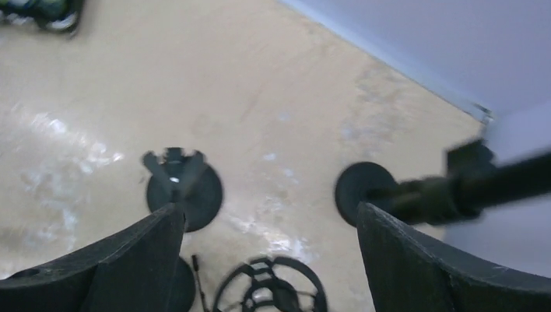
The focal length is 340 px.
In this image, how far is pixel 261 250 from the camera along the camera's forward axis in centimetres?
50.2

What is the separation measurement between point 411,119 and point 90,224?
53.9 cm

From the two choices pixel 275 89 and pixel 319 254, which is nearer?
pixel 319 254

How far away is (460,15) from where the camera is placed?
0.49 metres

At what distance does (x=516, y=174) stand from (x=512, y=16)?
12.32 inches

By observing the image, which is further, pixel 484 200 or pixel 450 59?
pixel 450 59

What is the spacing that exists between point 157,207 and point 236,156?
13.7 cm

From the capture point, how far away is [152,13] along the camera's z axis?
53.5cm

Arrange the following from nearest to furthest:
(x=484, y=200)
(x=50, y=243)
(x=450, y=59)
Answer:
(x=484, y=200)
(x=50, y=243)
(x=450, y=59)

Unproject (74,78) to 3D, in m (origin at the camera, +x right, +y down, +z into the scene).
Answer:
(-0.294, -0.114, 0.493)

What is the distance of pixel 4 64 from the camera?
476mm

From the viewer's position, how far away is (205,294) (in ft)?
1.55

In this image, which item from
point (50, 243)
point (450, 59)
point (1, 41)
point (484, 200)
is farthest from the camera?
point (450, 59)

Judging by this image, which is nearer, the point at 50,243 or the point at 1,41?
the point at 50,243

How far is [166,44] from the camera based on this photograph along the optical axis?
531mm

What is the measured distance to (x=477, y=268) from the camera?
0.250ft

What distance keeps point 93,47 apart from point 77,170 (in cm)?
18.6

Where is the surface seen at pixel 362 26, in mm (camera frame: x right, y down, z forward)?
(149, -221, 588)

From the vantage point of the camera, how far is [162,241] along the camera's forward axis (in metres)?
0.12

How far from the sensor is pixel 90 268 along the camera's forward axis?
76 mm

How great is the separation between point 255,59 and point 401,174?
1.023 feet

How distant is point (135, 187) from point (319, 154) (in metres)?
0.28

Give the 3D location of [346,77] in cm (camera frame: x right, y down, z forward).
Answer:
(12.2, -13.5, 58.7)
